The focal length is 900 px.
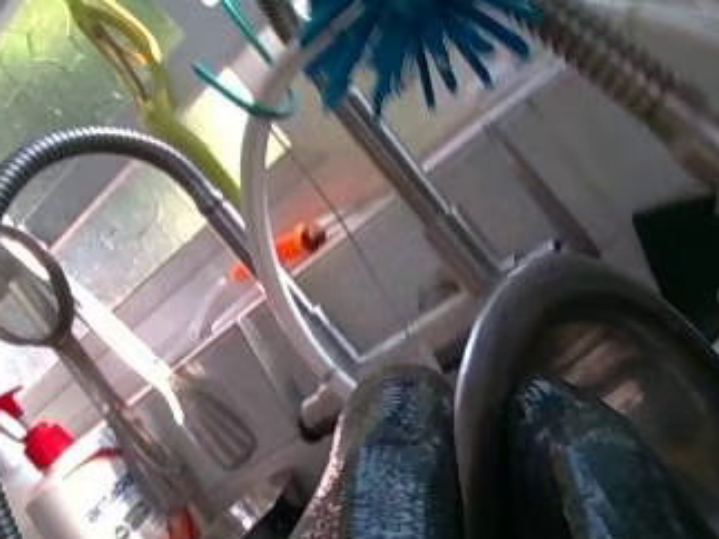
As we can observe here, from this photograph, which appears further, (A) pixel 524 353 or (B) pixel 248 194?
(B) pixel 248 194

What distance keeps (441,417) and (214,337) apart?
0.48 metres

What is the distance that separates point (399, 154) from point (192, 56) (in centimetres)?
14.7

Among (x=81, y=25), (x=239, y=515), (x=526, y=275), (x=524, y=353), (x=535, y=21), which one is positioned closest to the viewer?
(x=524, y=353)

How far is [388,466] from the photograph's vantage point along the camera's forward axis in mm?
70

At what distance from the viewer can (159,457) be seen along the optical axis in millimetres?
576

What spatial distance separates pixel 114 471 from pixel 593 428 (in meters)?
0.54

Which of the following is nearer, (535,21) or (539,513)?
(539,513)

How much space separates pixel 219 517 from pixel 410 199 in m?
0.29

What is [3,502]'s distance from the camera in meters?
0.34

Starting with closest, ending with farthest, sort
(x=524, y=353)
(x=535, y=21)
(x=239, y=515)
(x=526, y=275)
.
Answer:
(x=524, y=353), (x=526, y=275), (x=535, y=21), (x=239, y=515)

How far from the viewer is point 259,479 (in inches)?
22.45

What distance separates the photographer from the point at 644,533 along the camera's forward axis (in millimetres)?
63

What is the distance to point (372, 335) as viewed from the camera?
49.7 centimetres

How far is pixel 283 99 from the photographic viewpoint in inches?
16.11

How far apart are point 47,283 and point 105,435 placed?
10.5 cm

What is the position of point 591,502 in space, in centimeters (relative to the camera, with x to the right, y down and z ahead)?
(1.8, 1.8, 6.6)

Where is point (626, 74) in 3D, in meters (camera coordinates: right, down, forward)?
(0.065, -0.047, 0.215)

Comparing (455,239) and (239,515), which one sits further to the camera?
(239,515)

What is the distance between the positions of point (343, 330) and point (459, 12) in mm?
306

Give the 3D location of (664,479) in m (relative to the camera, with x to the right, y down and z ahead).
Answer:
(0.024, 0.017, 0.068)

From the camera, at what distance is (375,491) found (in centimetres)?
6.7

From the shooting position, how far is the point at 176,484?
0.58 metres
